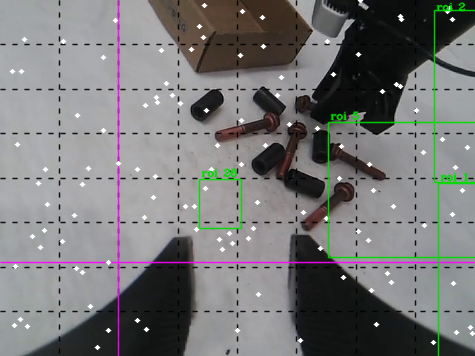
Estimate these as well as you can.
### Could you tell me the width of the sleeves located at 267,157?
Approximately 0.7 inches.

